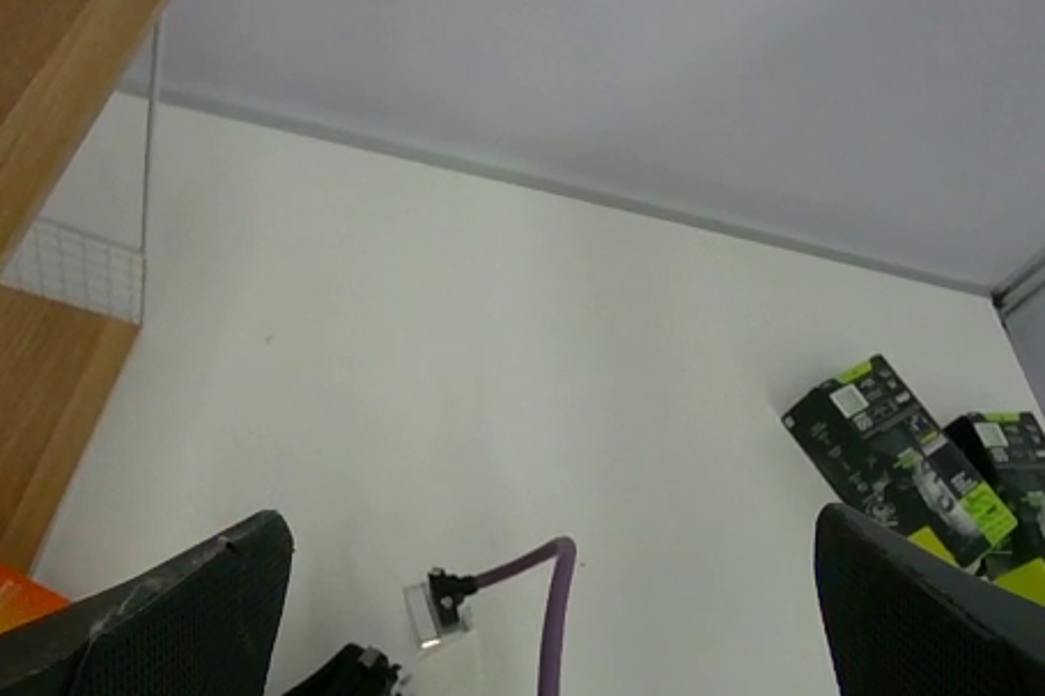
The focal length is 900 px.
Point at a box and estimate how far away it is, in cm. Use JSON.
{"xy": [864, 428], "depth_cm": 71.5}
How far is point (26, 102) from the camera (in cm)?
31.7
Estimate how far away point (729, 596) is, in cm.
64.4
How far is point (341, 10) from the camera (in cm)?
67.3
